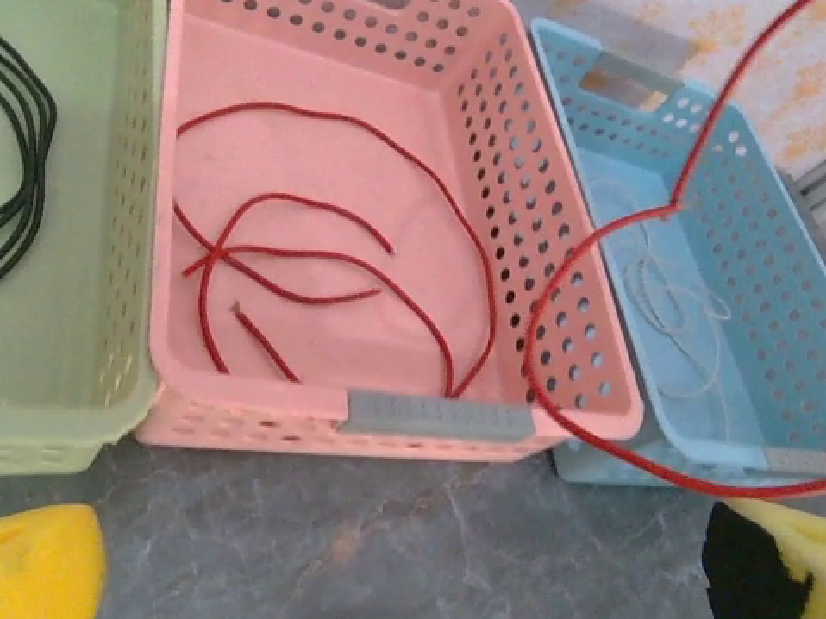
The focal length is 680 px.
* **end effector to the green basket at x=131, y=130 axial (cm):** 22
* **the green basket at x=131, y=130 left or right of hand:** left
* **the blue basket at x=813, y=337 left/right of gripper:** right
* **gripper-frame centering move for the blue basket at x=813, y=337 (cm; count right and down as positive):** 27, 15
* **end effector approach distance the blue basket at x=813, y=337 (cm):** 32
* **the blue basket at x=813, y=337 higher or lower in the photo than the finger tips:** higher
